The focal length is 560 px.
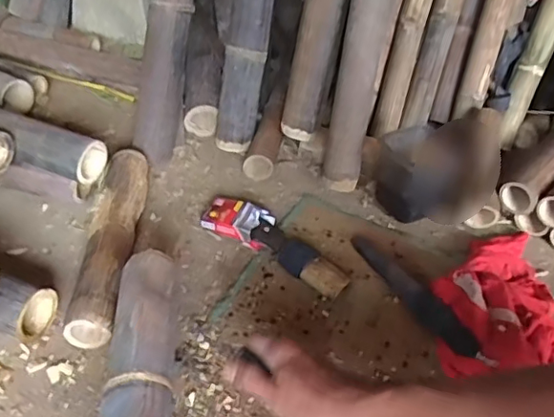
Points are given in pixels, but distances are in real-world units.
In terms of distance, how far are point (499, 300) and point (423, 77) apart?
48.2 centimetres

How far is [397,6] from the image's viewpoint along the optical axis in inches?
40.34

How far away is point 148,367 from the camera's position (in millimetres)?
560

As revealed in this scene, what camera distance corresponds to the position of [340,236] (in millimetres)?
877

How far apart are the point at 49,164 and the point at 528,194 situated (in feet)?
2.377

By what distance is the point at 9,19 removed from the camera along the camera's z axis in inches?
50.61

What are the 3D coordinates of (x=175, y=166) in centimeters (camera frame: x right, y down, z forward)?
(-17.9, -7.3, 98.6)

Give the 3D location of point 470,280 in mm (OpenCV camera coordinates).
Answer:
(256, 96, 743)

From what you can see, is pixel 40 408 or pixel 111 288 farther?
pixel 111 288

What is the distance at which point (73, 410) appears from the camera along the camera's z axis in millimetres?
635

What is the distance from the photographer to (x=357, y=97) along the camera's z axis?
921mm

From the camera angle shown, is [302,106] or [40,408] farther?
[302,106]

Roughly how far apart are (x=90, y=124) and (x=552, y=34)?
0.902 meters

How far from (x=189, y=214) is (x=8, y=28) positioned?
2.278ft

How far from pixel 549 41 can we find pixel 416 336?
2.181 feet

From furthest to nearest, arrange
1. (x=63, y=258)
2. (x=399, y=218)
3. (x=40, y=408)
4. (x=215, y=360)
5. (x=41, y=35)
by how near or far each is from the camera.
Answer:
(x=41, y=35) → (x=399, y=218) → (x=63, y=258) → (x=215, y=360) → (x=40, y=408)

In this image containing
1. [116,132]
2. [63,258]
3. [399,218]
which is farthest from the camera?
[116,132]

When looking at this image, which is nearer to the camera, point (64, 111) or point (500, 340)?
point (500, 340)

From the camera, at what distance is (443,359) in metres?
0.710

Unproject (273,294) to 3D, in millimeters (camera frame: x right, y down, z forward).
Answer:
(-5, 120, 785)

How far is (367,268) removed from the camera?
82.9cm

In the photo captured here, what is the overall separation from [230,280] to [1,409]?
323mm

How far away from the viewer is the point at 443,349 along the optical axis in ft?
2.359
